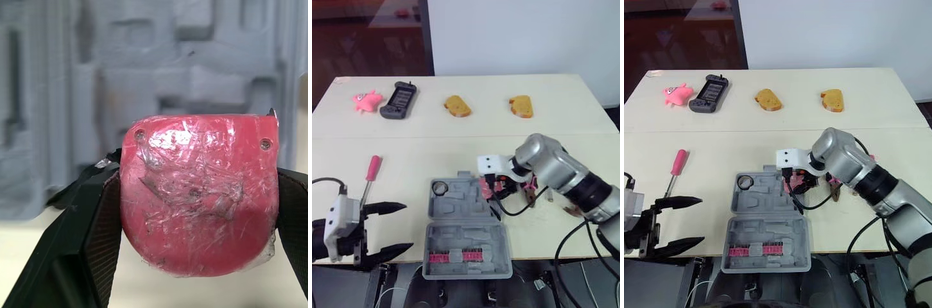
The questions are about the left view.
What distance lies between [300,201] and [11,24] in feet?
0.499

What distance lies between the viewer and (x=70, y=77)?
0.431ft

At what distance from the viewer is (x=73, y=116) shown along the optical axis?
13.2 centimetres

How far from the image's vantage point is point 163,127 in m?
0.090

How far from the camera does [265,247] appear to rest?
8.0cm

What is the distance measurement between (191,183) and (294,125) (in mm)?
74

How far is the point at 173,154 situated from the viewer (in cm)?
8.7

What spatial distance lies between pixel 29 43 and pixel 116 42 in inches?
1.65

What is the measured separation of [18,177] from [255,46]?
142 mm

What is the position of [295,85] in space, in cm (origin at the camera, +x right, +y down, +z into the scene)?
(7.0, -3.4, 11.8)

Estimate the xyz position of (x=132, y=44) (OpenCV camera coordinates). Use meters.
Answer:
(-0.011, -0.058, 0.135)

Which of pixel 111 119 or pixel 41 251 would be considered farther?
pixel 111 119

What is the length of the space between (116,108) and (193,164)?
0.068m

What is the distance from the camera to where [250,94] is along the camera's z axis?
0.423 feet

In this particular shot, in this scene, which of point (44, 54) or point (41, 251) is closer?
point (41, 251)

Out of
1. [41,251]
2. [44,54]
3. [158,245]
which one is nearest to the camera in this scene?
[41,251]

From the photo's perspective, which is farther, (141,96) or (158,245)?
(141,96)

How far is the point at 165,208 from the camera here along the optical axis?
3.29 inches

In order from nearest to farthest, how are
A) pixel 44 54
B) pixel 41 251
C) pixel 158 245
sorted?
pixel 41 251, pixel 158 245, pixel 44 54

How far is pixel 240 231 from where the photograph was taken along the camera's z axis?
80 millimetres

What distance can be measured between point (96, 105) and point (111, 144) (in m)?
0.022

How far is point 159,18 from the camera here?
0.132 meters

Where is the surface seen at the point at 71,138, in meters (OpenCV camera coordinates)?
(-0.042, -0.008, 0.132)
